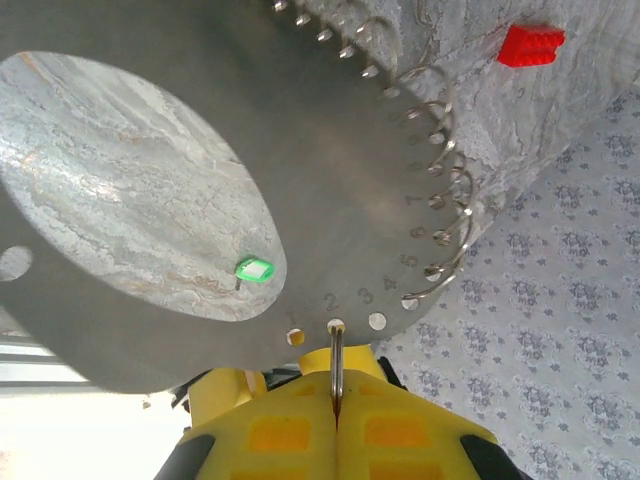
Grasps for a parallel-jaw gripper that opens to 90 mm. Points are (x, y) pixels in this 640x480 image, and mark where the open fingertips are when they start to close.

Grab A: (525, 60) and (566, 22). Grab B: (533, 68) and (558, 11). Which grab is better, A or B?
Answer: B

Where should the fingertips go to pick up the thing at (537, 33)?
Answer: [[514, 71], [541, 13]]

